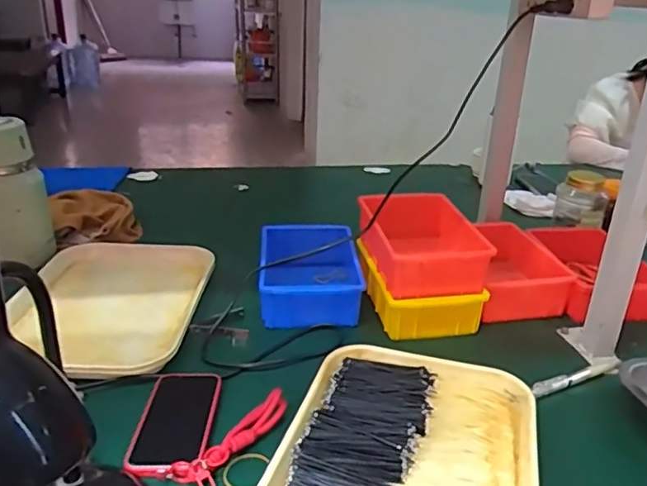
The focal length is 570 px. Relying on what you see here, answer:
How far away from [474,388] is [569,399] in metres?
0.105

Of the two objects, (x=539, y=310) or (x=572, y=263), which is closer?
(x=539, y=310)

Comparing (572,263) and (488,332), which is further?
(572,263)

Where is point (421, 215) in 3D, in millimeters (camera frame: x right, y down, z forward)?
(149, -42, 861)

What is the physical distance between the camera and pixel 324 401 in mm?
591

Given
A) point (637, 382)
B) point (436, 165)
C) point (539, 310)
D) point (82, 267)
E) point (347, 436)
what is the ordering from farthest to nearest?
point (436, 165) → point (82, 267) → point (539, 310) → point (637, 382) → point (347, 436)

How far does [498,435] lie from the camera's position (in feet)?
1.849

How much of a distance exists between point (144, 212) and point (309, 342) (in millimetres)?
662

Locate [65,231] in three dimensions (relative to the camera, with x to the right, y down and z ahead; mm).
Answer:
(-403, -19, 916)

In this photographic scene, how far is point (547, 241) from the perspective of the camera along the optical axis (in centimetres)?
90.1

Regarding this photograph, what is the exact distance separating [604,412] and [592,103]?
112.5 centimetres

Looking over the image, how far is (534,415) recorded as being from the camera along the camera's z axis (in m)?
0.562

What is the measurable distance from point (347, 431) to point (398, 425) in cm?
4.9

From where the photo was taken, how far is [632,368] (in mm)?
604

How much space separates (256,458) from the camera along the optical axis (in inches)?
21.45

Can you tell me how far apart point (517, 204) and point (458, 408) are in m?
0.650

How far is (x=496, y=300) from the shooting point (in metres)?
0.748

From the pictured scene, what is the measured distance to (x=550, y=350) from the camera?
0.715 m

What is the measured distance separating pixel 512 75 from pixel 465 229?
0.884 ft

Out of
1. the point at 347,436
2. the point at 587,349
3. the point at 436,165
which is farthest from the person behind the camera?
the point at 436,165

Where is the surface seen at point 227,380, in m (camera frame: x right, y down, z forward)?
(-0.106, 0.153, 0.642)

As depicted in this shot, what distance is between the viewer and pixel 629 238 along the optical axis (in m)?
0.626

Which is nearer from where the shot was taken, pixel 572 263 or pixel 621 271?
pixel 621 271
